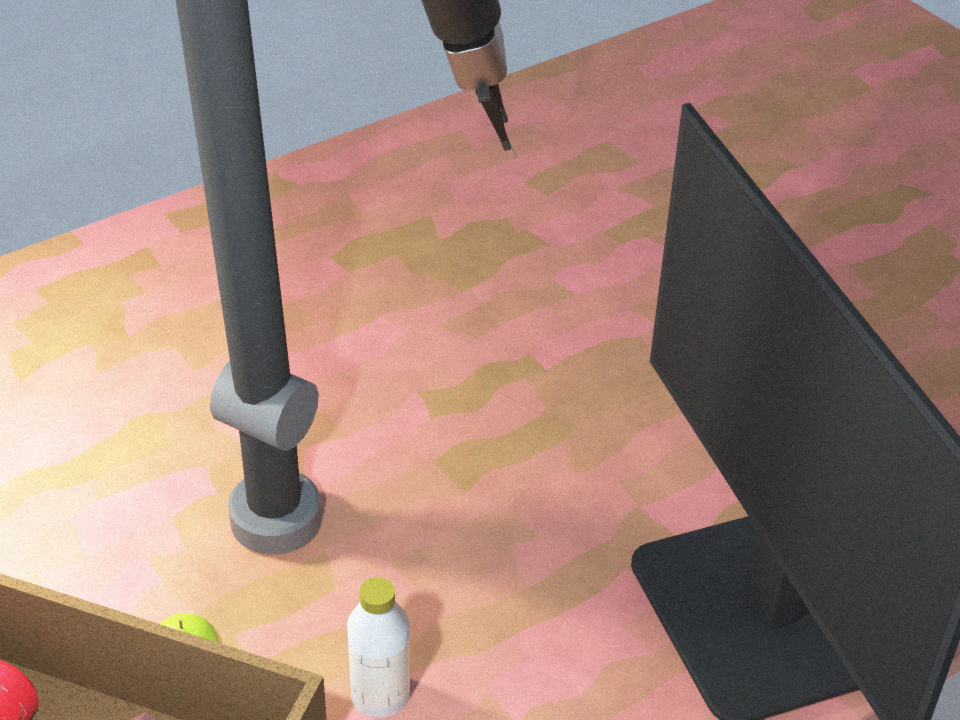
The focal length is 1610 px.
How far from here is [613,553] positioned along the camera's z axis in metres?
1.591

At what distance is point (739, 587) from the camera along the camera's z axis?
154.9 cm

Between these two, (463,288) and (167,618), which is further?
(463,288)

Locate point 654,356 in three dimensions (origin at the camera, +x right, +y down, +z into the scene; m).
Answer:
(0.175, -0.004, 1.615)

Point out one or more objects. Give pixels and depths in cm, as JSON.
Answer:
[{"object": "monitor", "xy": [797, 469], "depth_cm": 136.0}]

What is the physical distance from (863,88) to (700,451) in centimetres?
76.5

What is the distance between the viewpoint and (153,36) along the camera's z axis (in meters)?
3.891

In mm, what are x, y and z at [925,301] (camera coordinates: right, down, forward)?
(522, -69, 1887)

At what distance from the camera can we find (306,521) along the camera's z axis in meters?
1.569

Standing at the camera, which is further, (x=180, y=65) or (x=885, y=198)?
(x=180, y=65)

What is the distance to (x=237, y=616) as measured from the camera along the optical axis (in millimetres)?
1522

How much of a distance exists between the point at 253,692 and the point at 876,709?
1.698ft

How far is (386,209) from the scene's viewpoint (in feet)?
6.545

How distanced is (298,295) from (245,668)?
24.56 inches

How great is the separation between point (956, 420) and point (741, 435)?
0.399 metres

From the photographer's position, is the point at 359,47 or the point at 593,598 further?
the point at 359,47

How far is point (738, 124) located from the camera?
215.0 centimetres

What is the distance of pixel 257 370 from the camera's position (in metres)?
1.432
